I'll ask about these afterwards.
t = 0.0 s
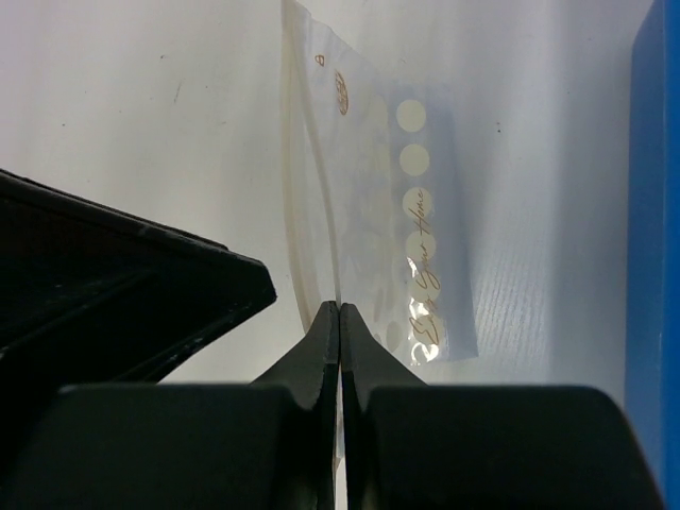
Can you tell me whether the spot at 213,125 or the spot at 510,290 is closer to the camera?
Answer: spot at 510,290
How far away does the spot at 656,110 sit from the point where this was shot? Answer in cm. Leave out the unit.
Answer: 17.4
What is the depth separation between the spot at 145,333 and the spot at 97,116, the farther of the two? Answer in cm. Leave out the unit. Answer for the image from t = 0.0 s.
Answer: 22.9
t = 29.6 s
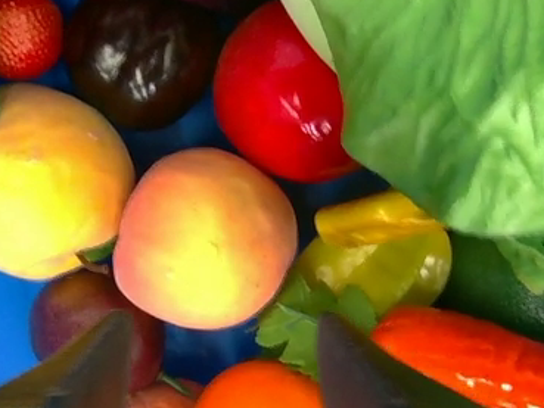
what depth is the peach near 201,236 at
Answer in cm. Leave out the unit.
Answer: 20.9
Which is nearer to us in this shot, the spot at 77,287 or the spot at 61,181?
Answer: spot at 61,181
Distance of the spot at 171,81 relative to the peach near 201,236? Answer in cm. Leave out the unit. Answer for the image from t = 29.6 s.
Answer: 6.8
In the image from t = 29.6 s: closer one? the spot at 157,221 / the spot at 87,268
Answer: spot at 157,221
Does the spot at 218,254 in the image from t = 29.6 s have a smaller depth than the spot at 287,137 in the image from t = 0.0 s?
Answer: Yep.
